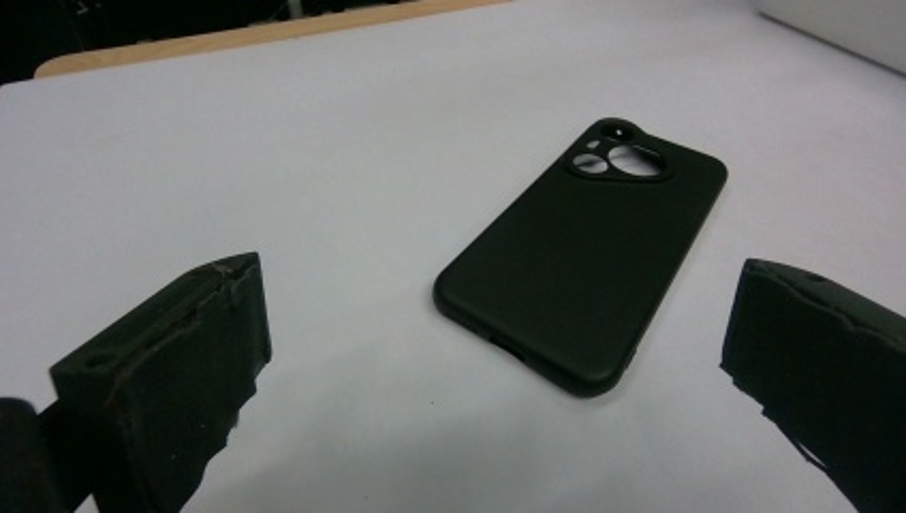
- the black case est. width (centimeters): 7.6
